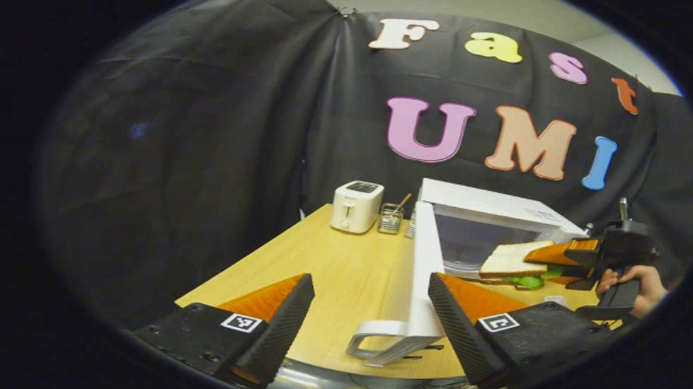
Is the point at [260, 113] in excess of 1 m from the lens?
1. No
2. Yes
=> 1
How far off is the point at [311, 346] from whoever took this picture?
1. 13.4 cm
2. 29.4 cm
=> 2
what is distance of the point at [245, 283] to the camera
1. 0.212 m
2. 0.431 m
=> 2
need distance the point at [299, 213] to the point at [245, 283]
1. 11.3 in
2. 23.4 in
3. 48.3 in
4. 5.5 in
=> 2
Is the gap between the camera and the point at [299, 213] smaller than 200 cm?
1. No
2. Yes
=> 2
